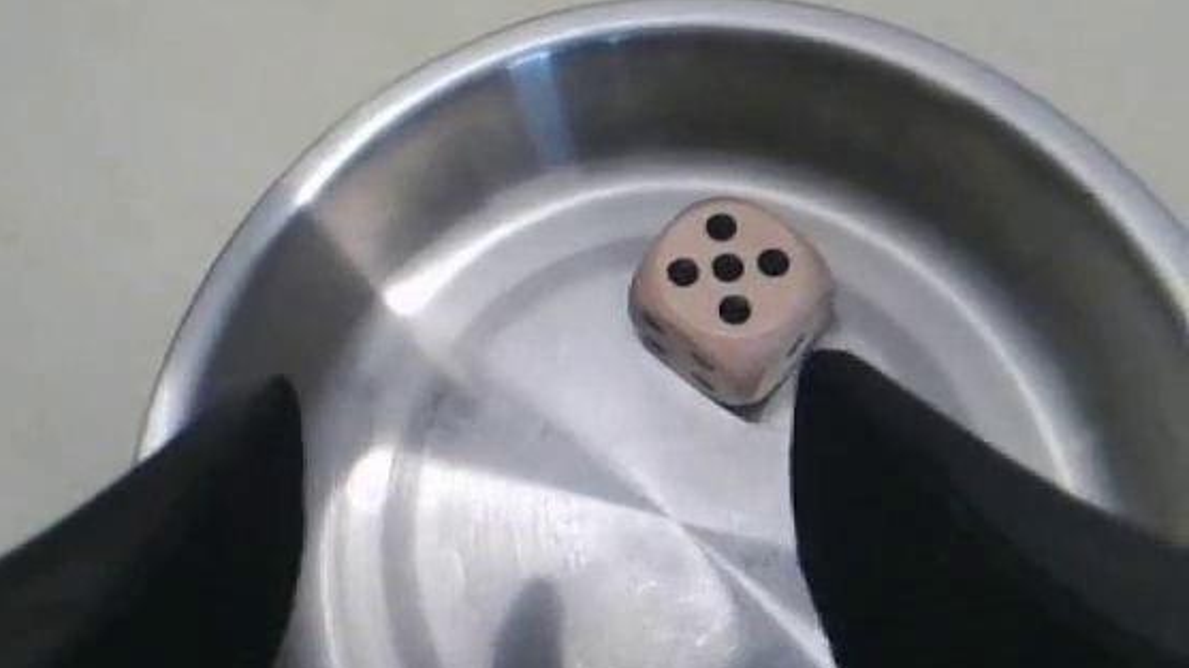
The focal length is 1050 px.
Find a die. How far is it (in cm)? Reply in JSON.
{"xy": [731, 291], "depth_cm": 19.0}
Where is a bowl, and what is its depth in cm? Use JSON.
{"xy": [551, 562], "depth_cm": 20.4}
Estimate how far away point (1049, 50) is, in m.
0.24
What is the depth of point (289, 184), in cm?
20.1
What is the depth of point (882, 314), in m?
0.21
